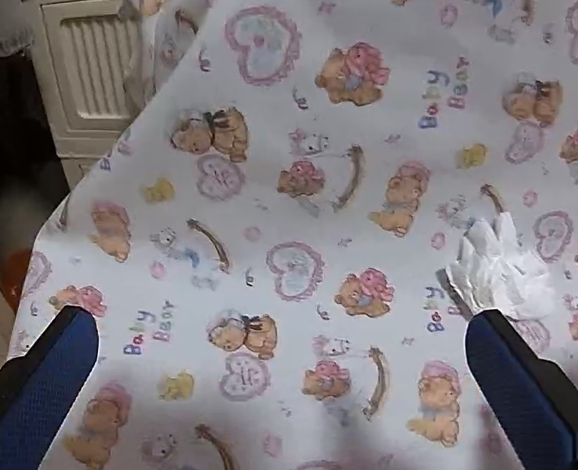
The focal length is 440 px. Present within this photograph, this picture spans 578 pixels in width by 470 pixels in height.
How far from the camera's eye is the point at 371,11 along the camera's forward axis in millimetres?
172

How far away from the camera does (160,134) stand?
0.20 metres

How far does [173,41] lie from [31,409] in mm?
181

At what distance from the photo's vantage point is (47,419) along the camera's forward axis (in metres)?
0.08

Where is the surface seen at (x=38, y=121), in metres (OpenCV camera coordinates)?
(-0.645, -0.277, 0.967)

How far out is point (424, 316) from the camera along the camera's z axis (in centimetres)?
24.4

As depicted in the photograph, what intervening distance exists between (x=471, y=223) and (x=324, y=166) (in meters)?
0.10

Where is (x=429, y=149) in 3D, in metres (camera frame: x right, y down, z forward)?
(0.072, -0.043, 0.215)

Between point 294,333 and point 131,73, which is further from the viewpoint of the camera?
point 131,73

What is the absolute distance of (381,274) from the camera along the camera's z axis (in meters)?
0.25

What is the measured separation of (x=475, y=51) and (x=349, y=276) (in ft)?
0.47

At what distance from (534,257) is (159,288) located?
0.23 meters

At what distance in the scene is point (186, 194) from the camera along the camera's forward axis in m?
0.23

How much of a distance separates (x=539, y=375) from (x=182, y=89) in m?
0.17

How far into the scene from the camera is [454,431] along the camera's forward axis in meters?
0.19

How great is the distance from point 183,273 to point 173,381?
0.227 ft

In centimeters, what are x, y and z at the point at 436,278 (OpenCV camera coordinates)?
(8.9, 2.8, 25.3)

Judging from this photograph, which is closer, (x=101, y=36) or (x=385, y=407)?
(x=385, y=407)

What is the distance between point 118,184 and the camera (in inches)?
8.57

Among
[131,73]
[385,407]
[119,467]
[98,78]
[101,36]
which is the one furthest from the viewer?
[98,78]

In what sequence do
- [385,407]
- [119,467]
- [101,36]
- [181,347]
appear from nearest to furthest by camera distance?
[119,467]
[385,407]
[181,347]
[101,36]

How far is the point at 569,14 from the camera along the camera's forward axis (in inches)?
6.47
